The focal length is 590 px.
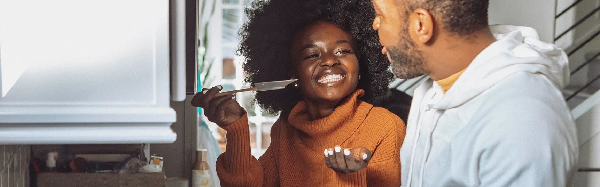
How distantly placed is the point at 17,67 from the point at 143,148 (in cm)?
122

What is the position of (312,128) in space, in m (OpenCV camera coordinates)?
(0.04, 0.10, 1.74)

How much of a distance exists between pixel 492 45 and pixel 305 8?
31.0 inches

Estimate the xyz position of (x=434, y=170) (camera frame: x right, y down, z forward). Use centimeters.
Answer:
(29, 17, 129)

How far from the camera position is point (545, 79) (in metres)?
1.11

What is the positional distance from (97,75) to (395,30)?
685mm

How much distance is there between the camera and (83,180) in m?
1.70

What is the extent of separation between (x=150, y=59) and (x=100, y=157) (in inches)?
43.6

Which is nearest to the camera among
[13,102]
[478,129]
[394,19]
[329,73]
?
[13,102]

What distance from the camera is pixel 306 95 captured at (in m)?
1.80

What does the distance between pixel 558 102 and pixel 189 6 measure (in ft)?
2.73

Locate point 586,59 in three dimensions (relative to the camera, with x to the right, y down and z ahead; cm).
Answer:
(177, -21, 365)

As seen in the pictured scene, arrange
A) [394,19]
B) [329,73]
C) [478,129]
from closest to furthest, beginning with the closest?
[478,129] → [394,19] → [329,73]

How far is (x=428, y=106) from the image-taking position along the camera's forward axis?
1.32m

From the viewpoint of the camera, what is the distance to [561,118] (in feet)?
3.47

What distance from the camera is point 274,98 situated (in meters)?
2.04

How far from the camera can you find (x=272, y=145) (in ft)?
6.21

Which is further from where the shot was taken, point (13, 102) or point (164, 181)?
point (164, 181)

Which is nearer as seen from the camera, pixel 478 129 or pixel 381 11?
pixel 478 129

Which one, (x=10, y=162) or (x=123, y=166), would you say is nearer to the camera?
(x=10, y=162)

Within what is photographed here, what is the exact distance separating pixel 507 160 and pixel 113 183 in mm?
1118

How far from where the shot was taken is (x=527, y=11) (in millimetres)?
3048

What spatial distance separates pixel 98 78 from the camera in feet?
3.05
